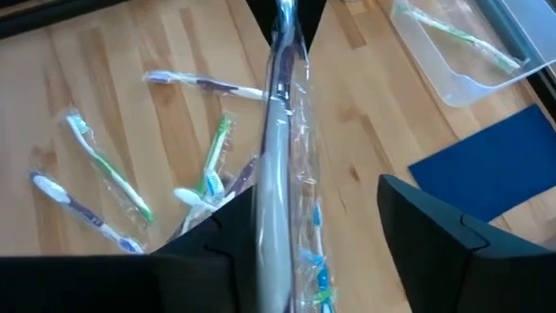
1. Could you work out how far sideways the hand has to go to line up with the toothbrush at 77,124 in centimeters? Answer in a sentence.
The arm's lateral step to align the jaws with the toothbrush at 77,124 is 30.7 centimeters left.
